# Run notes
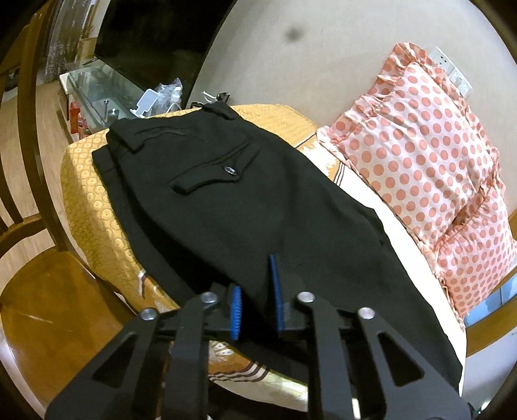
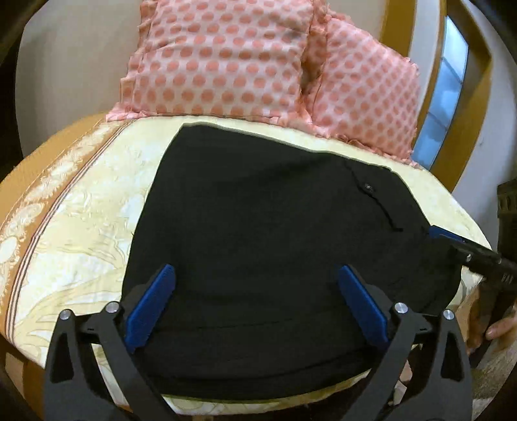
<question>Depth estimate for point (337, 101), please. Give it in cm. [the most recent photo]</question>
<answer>Point (337, 101) lies at roughly 44 centimeters from the camera.</answer>
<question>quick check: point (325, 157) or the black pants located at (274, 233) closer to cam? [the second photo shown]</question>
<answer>Comparing how far point (325, 157) and the black pants located at (274, 233) are from the camera, the nearer is the black pants located at (274, 233).</answer>
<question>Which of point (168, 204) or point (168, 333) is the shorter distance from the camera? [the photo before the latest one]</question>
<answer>Between point (168, 204) and point (168, 333), the lens is nearest to point (168, 333).</answer>
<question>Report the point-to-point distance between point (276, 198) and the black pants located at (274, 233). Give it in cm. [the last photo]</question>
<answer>Going straight from point (276, 198) to the black pants located at (274, 233) covers 4 centimeters.</answer>
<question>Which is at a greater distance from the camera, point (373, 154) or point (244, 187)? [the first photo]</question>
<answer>Of point (373, 154) and point (244, 187), the one with the larger depth is point (373, 154).</answer>
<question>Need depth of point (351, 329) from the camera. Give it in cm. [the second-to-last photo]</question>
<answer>Point (351, 329) appears at a camera distance of 6 centimeters.</answer>
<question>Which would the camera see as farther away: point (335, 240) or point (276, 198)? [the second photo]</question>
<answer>Of the two, point (335, 240) and point (276, 198), the farther is point (276, 198).</answer>
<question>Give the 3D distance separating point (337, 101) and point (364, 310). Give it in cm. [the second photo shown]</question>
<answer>The Euclidean distance from point (337, 101) to point (364, 310) measures 52 centimeters.</answer>
